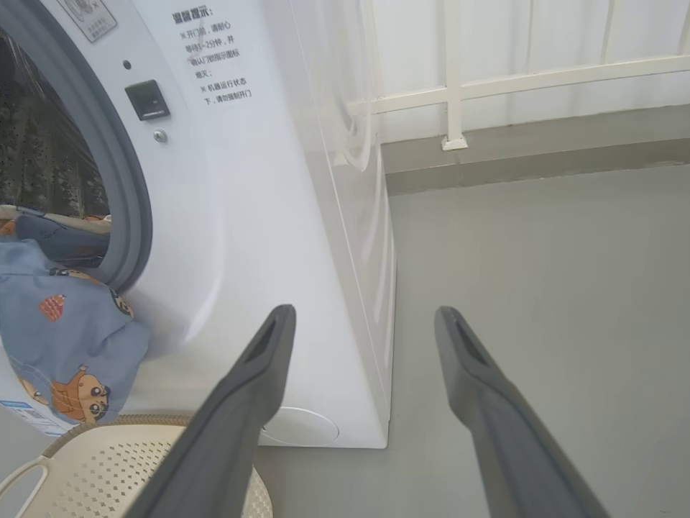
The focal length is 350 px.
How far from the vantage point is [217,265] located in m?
0.301

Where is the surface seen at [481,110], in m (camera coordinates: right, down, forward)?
(0.444, -0.481, 1.167)

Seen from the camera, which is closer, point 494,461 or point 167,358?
point 494,461

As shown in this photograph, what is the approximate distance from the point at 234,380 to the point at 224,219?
207mm

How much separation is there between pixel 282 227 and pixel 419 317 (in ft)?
1.535

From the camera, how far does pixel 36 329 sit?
0.971 feet

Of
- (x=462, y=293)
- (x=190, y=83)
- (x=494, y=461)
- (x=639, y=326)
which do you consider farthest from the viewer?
(x=462, y=293)

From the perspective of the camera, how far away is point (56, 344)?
29.6 centimetres

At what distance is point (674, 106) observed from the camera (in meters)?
1.055

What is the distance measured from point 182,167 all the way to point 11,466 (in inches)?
27.67

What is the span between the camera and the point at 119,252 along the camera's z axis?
0.319 meters

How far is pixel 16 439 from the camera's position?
2.030 feet

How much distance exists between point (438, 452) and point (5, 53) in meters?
0.877

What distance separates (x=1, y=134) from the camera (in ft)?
1.815

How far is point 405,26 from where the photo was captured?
1.041 meters

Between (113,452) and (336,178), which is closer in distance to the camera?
(336,178)

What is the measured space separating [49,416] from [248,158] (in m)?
0.581

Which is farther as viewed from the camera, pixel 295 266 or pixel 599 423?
pixel 599 423

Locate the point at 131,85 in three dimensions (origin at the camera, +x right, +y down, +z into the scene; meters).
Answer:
(-0.138, -0.112, 0.235)

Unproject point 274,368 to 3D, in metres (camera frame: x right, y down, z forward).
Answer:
(-0.017, 0.027, 0.084)

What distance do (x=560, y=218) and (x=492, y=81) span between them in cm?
46.8

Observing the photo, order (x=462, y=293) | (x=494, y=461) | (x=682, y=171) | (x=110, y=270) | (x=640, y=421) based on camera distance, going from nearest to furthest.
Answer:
(x=494, y=461)
(x=110, y=270)
(x=640, y=421)
(x=462, y=293)
(x=682, y=171)

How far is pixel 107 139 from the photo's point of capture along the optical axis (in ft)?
0.842
